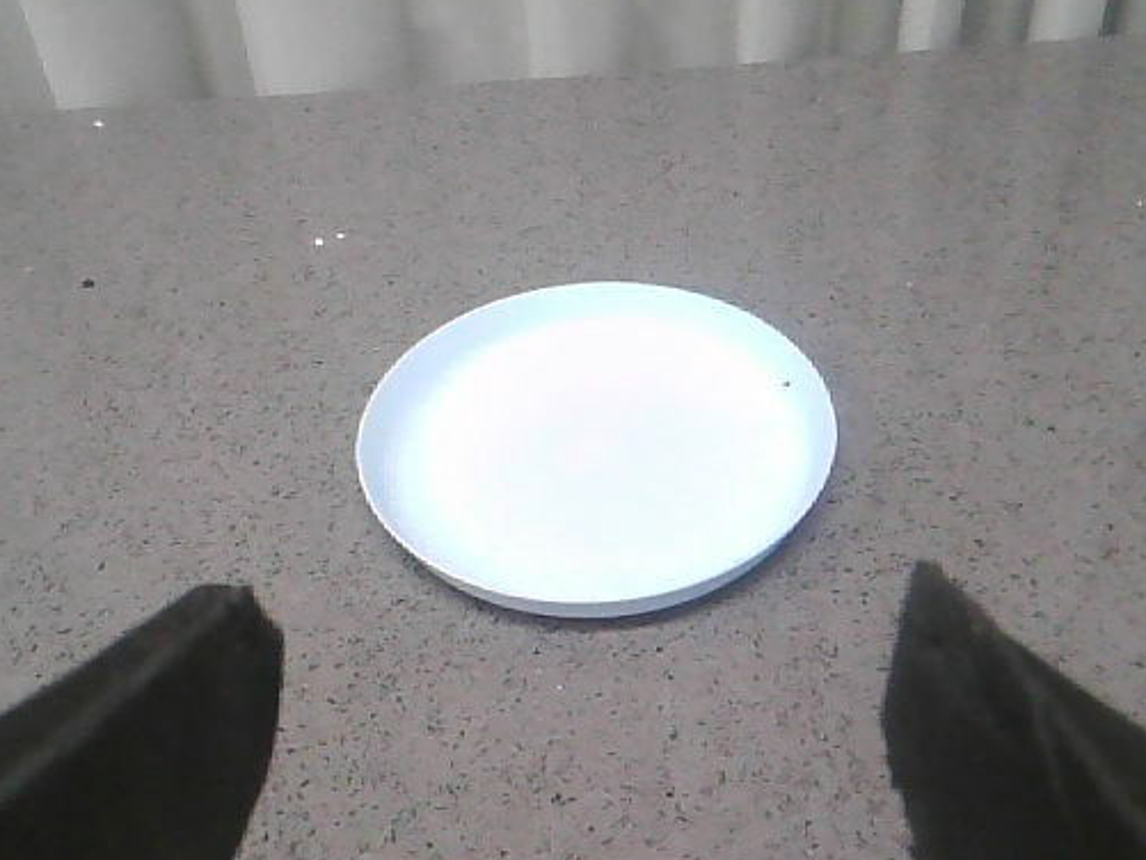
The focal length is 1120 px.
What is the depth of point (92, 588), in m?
0.413
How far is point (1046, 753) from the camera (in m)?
0.084
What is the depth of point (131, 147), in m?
0.684
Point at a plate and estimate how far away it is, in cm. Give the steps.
Pixel: (595, 447)
Opposite edges: (355, 449), (833, 449)
Apparent size = 833 − 355 = 478 px
Physical size ≈ 18.2 cm
Distance from the camera = focal length × physical size / apparent size = 1120 × 18.2 / 478 = 42.6 cm
